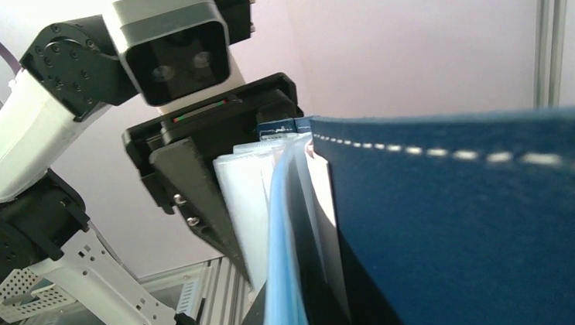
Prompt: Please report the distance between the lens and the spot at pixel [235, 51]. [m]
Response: I'd estimate 0.595 metres.

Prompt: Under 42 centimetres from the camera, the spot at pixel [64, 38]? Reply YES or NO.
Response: YES

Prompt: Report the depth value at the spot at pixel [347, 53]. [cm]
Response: 60.5 centimetres.

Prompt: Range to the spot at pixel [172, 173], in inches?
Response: 6.3 inches or so.

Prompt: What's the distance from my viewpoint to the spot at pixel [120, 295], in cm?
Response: 43.2 centimetres.

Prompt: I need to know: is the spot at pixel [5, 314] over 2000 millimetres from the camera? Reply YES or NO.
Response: NO

